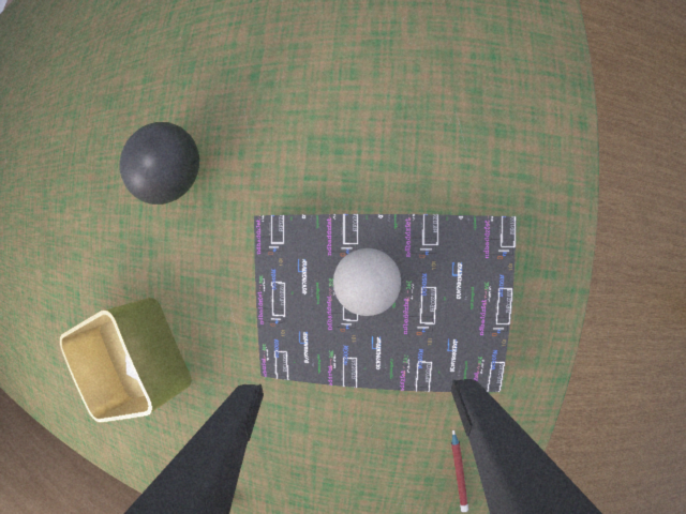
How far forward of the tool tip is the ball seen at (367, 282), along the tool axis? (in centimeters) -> Roughly 8.4 centimeters.
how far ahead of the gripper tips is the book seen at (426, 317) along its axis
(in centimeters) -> Looks like 10.9 centimeters.
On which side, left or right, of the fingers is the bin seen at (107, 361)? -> I'd say left.
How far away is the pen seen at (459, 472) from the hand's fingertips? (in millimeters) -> Estimated at 217 millimeters.
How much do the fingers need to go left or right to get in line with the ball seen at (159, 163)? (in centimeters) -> About 13.7 centimeters to the left.
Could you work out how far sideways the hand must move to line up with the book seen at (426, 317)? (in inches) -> Something like 1.9 inches to the right.
